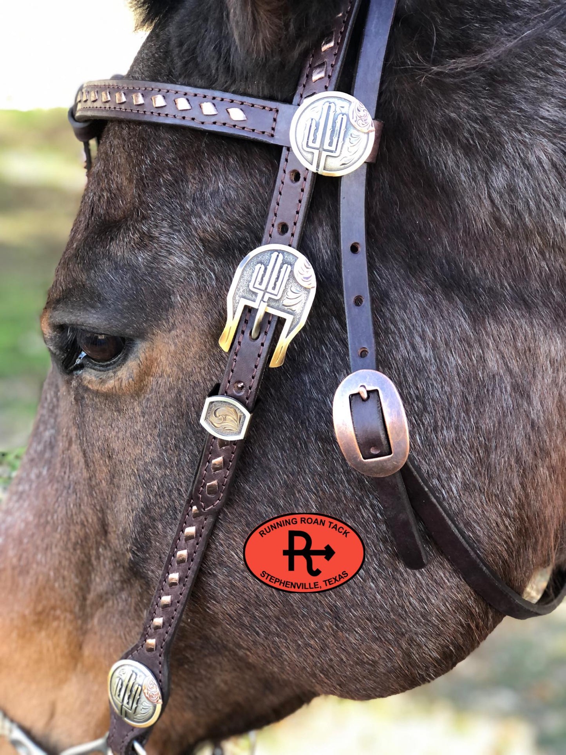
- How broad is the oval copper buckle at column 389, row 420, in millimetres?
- 34 mm.
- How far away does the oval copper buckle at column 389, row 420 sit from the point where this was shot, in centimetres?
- 50.9 cm.
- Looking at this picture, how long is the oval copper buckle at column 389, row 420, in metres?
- 0.052 m.
